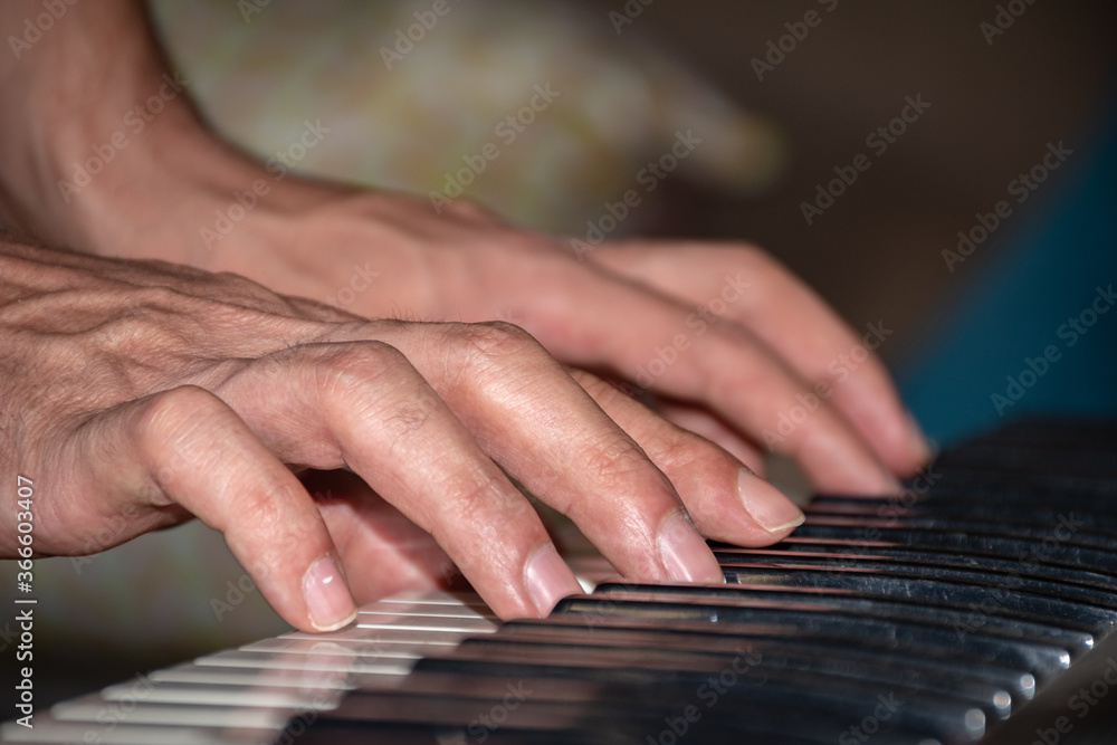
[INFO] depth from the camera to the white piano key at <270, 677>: 28.9 centimeters
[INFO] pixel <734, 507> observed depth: 35.7 centimeters
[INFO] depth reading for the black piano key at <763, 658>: 28.6 centimeters
